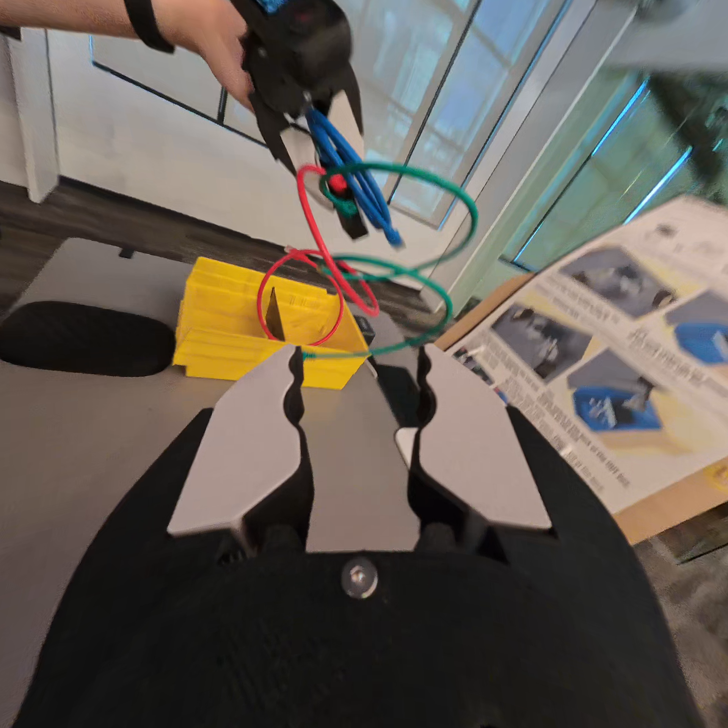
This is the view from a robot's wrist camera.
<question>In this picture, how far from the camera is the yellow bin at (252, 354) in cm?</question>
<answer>46.0 cm</answer>
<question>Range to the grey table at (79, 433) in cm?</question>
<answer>34.0 cm</answer>
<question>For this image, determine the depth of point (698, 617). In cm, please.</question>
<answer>165.5 cm</answer>
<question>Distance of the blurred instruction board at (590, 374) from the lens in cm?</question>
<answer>36.3 cm</answer>
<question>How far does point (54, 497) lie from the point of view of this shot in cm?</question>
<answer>29.0 cm</answer>
